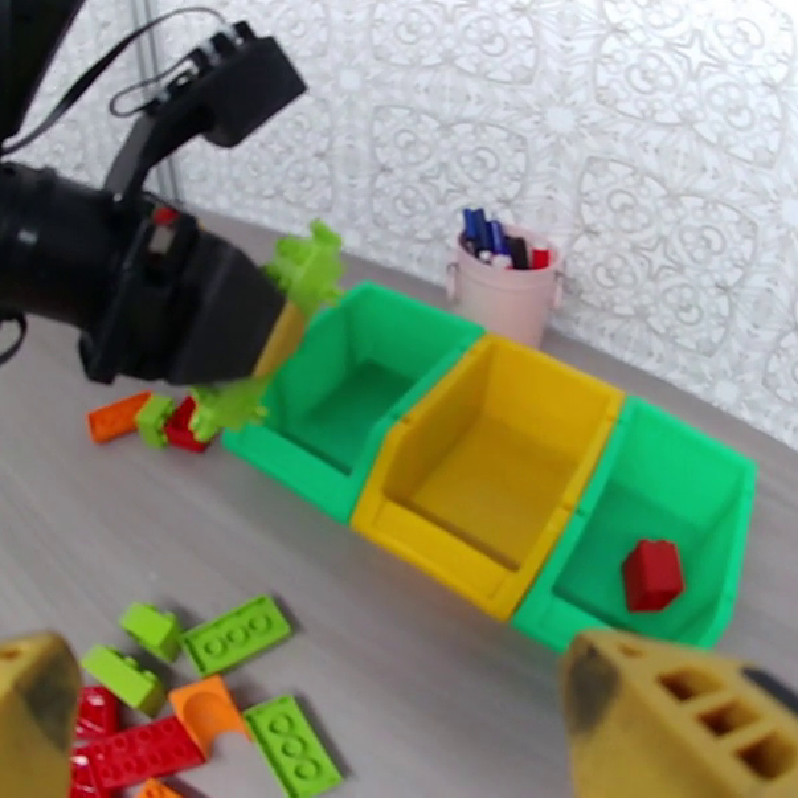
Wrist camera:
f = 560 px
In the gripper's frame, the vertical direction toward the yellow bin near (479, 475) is down.
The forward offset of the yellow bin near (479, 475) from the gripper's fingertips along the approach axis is 27.8 cm.
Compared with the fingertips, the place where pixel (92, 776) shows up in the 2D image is lower.
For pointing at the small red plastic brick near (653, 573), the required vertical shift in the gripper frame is down.
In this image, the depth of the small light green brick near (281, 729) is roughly 27.3 cm.
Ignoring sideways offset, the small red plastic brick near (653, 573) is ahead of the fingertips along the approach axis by 15.4 cm.
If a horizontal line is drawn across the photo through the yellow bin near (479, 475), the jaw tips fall below it.
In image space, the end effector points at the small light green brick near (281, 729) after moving down.
